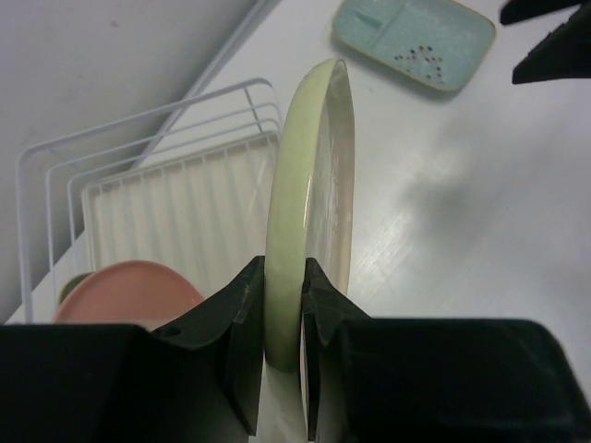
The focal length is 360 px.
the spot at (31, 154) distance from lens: 42.8 centimeters
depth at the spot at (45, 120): 42.9 centimeters
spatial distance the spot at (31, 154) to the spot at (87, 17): 17.2 centimeters
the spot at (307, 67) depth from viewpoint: 53.5 centimeters
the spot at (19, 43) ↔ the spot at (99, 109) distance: 12.3 centimeters
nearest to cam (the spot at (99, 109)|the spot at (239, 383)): The spot at (239, 383)
